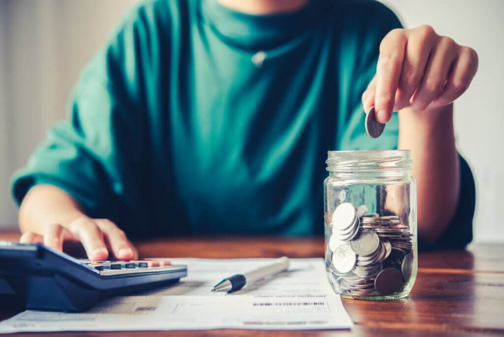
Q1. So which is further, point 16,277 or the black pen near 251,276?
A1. the black pen near 251,276

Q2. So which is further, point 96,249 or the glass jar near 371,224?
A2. point 96,249

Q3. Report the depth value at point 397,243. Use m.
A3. around 0.533 m

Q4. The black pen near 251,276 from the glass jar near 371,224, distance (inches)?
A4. around 4.7 in

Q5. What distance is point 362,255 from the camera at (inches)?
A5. around 20.7 in

